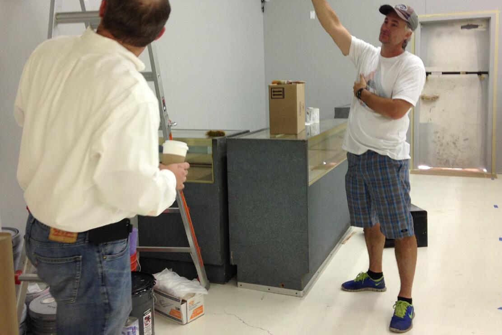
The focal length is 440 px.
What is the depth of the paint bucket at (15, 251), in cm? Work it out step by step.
Edge pixels: (2, 227), (17, 269)
True span ~ 22.2 cm
Apparent span = sqrt((17 - 2)**2 + (269 - 227)**2) = 45 px
Distance = focal length * true span / apparent span = 440 * 22.2 / 45 = 217.1 cm
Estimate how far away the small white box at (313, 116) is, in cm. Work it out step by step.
Edge pixels: (312, 107), (312, 124)
True span ~ 13.5 cm
Apparent span = 124 - 107 = 17 px
Distance = focal length * true span / apparent span = 440 * 13.5 / 17 = 349.4 cm
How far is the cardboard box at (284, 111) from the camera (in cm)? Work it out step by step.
Edge pixels: (286, 81), (286, 134)
True span ~ 32.6 cm
Apparent span = 134 - 81 = 53 px
Distance = focal length * true span / apparent span = 440 * 32.6 / 53 = 270.6 cm
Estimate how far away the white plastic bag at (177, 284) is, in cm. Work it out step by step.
Edge pixels: (155, 273), (206, 294)
True span ~ 30.4 cm
Apparent span = sqrt((206 - 155)**2 + (294 - 273)**2) = 55 px
Distance = focal length * true span / apparent span = 440 * 30.4 / 55 = 243.2 cm
